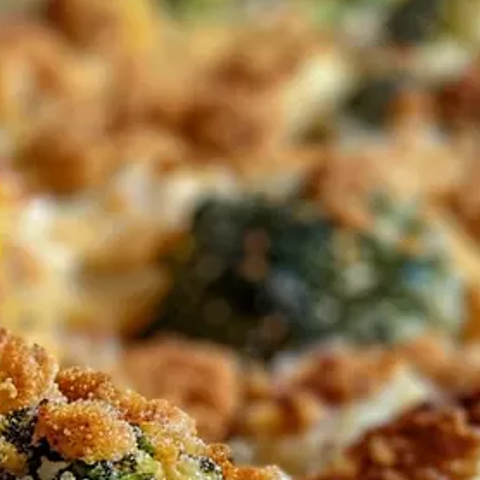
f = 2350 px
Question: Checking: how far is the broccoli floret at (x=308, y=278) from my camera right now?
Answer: ~33.1 cm

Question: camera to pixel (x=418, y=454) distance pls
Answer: ~26.5 cm

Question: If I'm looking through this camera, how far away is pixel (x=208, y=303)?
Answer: ~33.0 cm

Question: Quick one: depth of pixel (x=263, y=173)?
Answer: ~37.1 cm

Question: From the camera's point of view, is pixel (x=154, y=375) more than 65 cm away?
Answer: no

